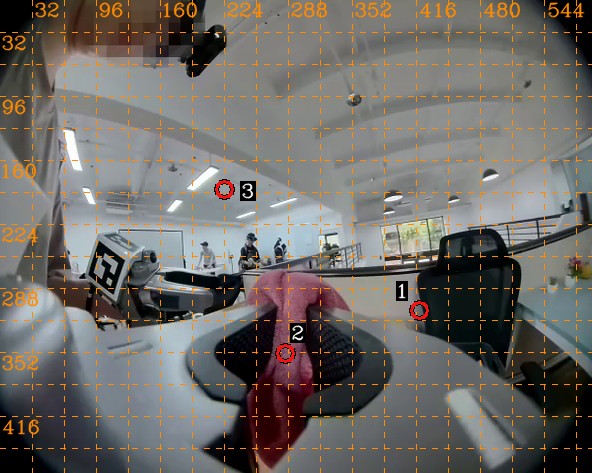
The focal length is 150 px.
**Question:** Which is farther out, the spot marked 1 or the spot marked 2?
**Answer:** spot marked 1

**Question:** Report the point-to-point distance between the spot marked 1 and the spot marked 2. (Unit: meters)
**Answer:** 0.86

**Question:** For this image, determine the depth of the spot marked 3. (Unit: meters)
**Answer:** 4.91

